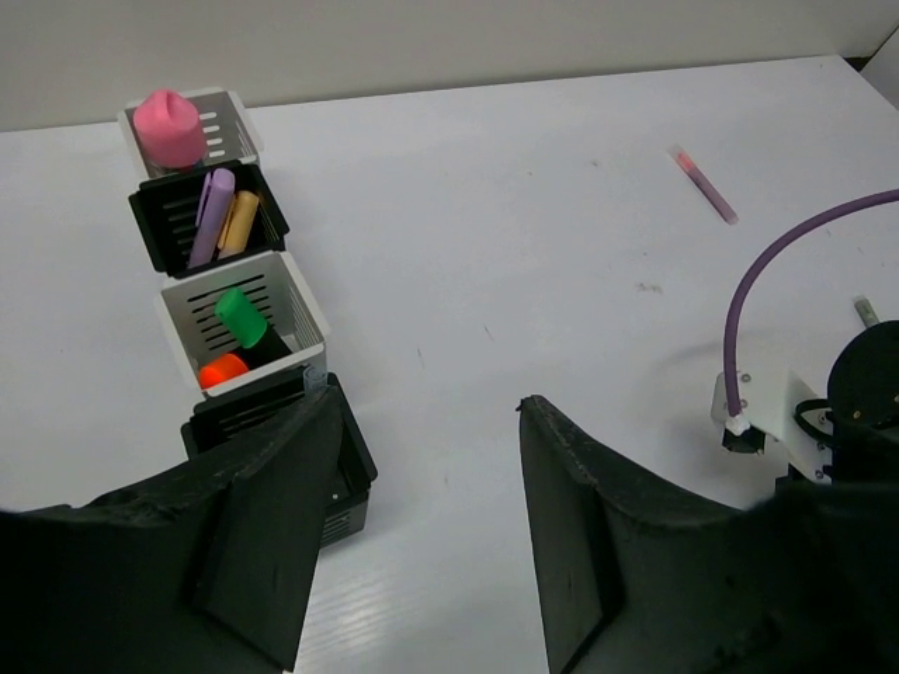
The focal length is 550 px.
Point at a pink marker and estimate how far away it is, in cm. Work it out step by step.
Location: (167, 127)
Opposite edges: (139, 140), (200, 119)
Size in the image = √((200 - 139)² + (140 - 119)²) = 65 px
True size ≈ 4.2 cm
Depth = focal length × true size / size in the image = 550 × 4.2 / 65 = 35.5 cm
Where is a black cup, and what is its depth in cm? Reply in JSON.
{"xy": [202, 218], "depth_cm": 38.5}
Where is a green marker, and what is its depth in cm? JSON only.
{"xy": [239, 330], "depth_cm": 35.3}
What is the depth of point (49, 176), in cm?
48.2
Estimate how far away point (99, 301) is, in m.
0.43
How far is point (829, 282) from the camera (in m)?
0.58
